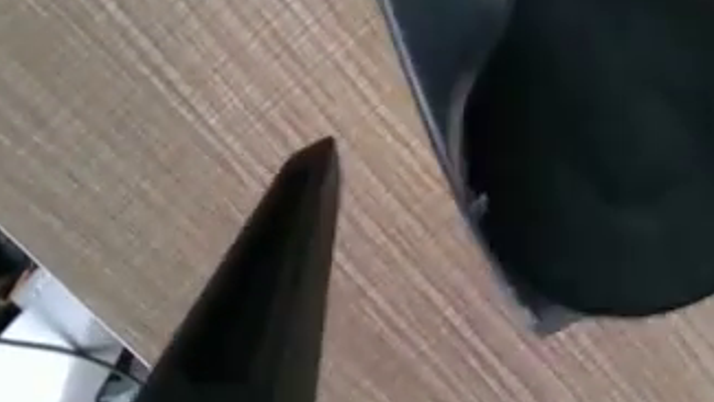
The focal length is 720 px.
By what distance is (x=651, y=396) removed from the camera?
0.193 meters

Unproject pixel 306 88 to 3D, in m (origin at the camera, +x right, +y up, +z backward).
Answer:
(-0.012, 0.028, -0.183)

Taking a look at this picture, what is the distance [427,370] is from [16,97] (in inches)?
4.93

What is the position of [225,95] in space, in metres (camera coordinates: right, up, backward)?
(-0.032, 0.026, -0.185)

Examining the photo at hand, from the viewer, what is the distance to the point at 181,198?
19.1 centimetres

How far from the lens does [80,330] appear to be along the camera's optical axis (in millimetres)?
832

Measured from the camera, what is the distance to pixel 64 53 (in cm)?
18.6

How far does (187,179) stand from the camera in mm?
190

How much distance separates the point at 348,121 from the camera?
0.603 ft

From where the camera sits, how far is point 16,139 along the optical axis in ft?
0.628

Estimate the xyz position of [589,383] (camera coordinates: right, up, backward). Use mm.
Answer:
(65, -51, -194)

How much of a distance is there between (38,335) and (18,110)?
0.713 meters

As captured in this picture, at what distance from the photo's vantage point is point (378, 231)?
0.620ft

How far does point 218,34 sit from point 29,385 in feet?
2.515

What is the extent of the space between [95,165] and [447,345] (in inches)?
4.01

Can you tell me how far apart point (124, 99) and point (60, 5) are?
0.086ft

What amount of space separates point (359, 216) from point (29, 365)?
29.64 inches

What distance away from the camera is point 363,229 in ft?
0.621
